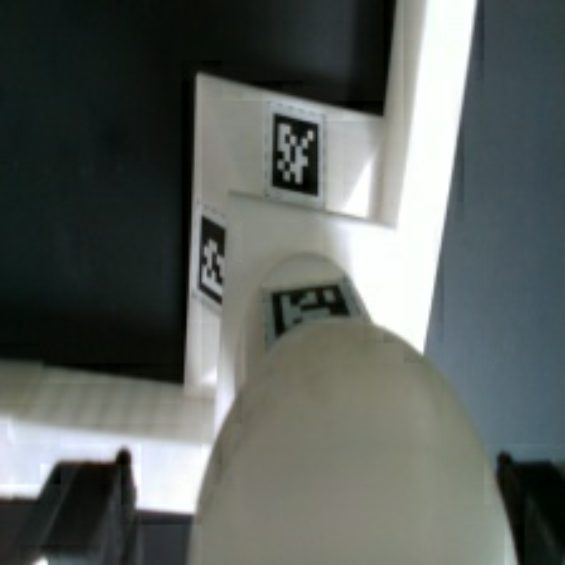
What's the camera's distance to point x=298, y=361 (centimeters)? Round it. 7 centimeters.
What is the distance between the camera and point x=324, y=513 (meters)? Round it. 0.06 meters.
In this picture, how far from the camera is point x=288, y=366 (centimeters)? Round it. 7 centimeters.
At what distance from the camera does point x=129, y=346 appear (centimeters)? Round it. 19 centimeters.
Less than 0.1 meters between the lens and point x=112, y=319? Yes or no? No.
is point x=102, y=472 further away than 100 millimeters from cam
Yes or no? No.
